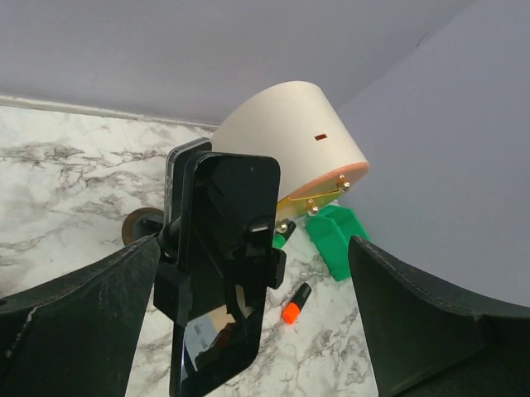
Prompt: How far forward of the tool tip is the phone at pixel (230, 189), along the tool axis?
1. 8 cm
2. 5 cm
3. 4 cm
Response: 3

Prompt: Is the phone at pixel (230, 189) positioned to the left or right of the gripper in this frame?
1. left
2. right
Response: 1

